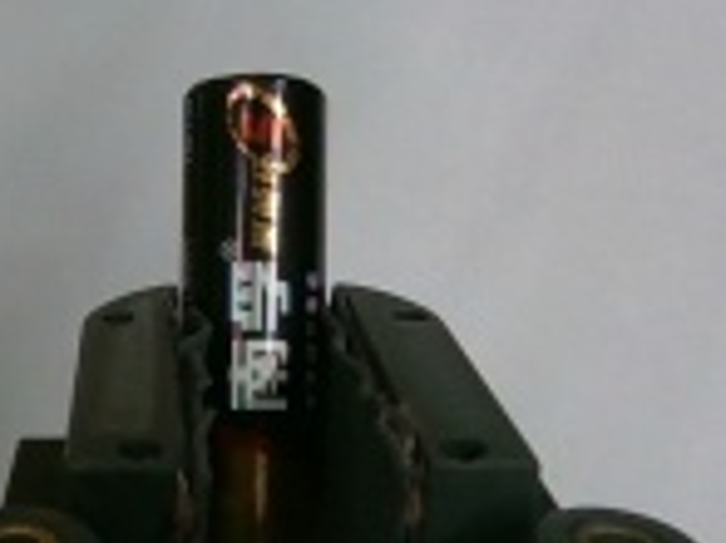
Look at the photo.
Identify the one closer to the camera: the spot at pixel column 288, row 392 or the spot at pixel column 639, row 170. Return JSON.
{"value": "spot at pixel column 288, row 392"}

What's the distance from my viewpoint to the spot at pixel column 688, row 91? In cm, please. Return JSON.
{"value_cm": 26.4}

Is the spot at pixel column 81, row 116 in excess of 50 cm from the lens? Return JSON.
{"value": false}

Is the separation between the spot at pixel column 76, row 530 and the camera under 3 cm? Return JSON.
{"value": false}

In terms of distance from the camera, does the spot at pixel column 471, row 530 exceed the spot at pixel column 679, row 2? Return JSON.
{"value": false}

Any idea how far the spot at pixel column 288, row 392 is from the spot at pixel column 76, row 530? In cm, please. Return JSON.
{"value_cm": 2.8}

